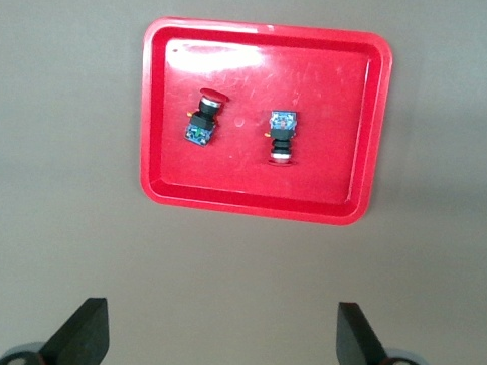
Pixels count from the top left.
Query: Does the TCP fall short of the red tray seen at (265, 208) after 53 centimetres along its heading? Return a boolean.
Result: false
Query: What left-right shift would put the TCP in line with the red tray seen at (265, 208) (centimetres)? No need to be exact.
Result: right by 4 centimetres
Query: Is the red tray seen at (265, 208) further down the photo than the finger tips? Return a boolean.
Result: false
